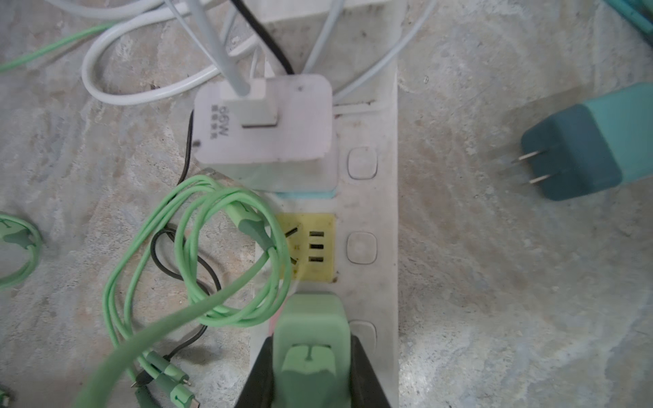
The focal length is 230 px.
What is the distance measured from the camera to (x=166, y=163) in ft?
0.593

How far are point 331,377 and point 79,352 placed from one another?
0.738 ft

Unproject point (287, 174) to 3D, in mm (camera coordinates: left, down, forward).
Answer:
(11, -17, 92)

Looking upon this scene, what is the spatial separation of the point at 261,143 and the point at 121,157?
0.179 m

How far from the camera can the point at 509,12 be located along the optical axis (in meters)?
0.147

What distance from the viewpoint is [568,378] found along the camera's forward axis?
0.124 metres

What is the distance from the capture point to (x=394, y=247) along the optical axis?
118 mm

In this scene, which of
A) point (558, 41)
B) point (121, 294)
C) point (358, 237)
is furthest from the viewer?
point (121, 294)

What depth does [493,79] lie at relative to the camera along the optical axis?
14.5 centimetres

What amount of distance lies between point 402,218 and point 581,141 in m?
0.088

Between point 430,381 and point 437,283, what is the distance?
0.054m

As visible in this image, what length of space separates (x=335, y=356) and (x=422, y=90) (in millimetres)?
158

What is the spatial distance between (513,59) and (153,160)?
260mm

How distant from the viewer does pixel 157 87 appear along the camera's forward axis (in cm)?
19.0

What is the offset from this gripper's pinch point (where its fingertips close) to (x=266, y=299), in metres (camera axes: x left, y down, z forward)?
(0.024, -0.012, 0.026)

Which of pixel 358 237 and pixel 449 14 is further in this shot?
pixel 449 14

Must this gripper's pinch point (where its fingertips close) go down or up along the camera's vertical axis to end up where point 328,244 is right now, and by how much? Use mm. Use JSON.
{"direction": "up", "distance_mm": 38}

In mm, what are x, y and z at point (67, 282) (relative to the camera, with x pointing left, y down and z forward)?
(201, 46, 186)

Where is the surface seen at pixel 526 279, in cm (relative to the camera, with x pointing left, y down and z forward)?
(-12.2, 3.2, 13.2)

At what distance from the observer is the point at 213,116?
0.083m

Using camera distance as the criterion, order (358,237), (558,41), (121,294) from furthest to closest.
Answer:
(121,294) → (558,41) → (358,237)

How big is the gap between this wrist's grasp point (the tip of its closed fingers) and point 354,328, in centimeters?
3.1

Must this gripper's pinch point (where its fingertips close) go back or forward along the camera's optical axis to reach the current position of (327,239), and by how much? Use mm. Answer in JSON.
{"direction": "forward", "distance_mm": 29}

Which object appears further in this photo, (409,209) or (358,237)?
(409,209)

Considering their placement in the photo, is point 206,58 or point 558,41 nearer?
point 558,41

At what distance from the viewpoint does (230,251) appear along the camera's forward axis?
6.47 inches

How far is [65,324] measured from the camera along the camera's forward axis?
0.601 ft
